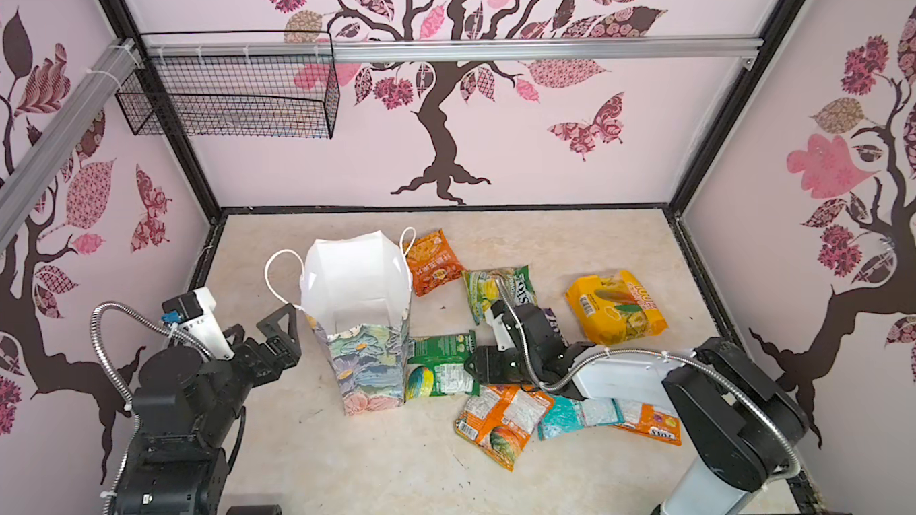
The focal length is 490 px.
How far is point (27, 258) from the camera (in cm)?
68.8
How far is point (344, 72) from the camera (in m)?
1.00
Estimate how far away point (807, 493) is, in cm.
85.3
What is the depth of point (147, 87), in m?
0.95
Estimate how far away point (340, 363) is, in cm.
75.5
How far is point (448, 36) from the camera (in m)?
0.95
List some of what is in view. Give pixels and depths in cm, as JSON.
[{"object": "yellow corn snack bag", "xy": [609, 306], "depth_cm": 98.6}, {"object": "black wire basket", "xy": [266, 95], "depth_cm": 81.4}]
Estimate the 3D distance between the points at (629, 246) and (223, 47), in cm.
97.4
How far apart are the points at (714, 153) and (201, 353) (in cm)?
113.7
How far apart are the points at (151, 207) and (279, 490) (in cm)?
61.5
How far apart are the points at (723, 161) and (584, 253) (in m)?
0.37
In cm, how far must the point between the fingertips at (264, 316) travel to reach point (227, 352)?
10.5
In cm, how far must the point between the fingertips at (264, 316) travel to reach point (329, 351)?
11.0
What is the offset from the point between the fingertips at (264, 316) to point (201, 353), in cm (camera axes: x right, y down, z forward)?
-0.1, 1.2, -18.8
